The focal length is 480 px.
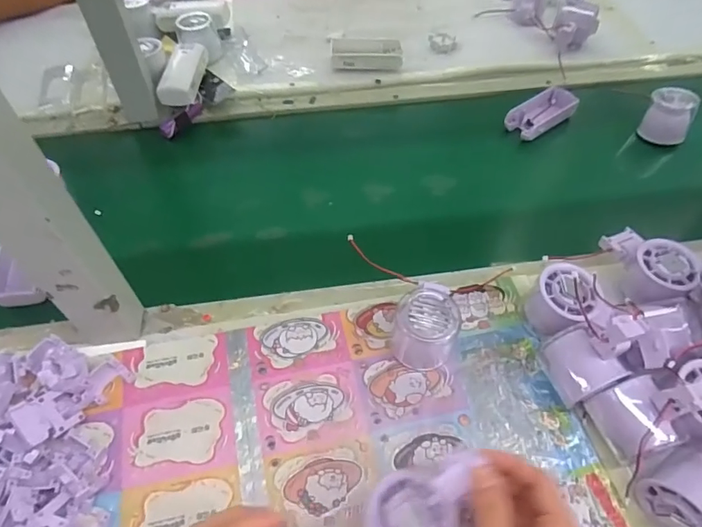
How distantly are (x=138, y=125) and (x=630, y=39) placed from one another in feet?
2.499

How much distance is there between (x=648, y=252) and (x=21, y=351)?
58.5cm

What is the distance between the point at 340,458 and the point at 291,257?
229 mm

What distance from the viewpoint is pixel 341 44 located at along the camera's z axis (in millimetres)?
712

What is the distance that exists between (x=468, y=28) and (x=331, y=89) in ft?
0.839

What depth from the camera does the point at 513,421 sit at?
0.422m

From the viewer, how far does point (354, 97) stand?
2.284ft

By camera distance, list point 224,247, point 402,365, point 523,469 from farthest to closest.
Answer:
point 224,247 → point 402,365 → point 523,469

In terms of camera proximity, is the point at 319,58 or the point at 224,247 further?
the point at 319,58

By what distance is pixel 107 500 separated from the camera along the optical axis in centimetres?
37.4

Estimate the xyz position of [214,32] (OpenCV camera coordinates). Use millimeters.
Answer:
(-201, -339, 711)

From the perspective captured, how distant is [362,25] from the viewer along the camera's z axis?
2.559 ft

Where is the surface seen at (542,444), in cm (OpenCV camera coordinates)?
(16.2, 15.4, 41.2)

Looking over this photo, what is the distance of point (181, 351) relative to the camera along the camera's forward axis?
443 mm

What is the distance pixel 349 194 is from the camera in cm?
59.0

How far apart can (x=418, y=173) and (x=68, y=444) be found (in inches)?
18.30

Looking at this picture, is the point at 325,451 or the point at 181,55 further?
the point at 181,55

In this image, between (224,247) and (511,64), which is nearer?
(224,247)

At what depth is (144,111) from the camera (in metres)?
0.627

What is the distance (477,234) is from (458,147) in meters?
0.125

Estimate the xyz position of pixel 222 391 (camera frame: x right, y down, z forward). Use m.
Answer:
(-0.113, 0.113, 0.425)

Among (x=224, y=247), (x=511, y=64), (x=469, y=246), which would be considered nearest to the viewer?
(x=224, y=247)

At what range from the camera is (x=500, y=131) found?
0.667 m
